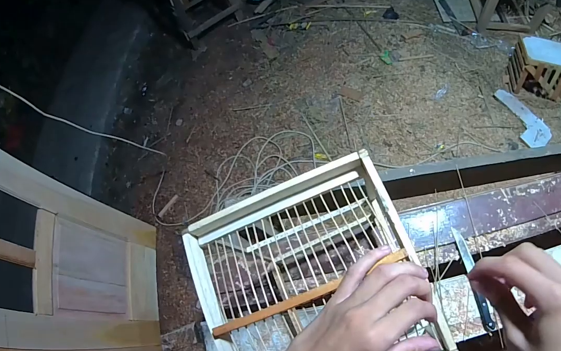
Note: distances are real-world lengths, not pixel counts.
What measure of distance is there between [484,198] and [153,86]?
77.94 inches

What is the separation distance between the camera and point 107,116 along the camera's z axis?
1.884m

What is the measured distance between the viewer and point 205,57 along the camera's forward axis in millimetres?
1864

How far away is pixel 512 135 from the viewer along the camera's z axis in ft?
3.700

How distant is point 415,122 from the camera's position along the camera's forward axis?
1291 millimetres

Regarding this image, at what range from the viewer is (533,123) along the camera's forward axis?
1088 millimetres

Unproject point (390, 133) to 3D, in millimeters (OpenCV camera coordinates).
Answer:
(460, -182, 1290)

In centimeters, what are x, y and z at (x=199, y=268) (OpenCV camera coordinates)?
(-9.0, 9.4, 32.4)

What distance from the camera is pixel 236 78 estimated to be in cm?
168.6

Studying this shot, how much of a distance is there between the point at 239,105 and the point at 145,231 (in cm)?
75.7

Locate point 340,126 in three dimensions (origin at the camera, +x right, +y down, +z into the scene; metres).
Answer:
(0.256, -0.216, 1.375)

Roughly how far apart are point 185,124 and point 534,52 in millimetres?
1721

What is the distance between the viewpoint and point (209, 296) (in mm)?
314

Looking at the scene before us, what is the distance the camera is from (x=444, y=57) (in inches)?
55.03

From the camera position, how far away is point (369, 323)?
7.81 inches
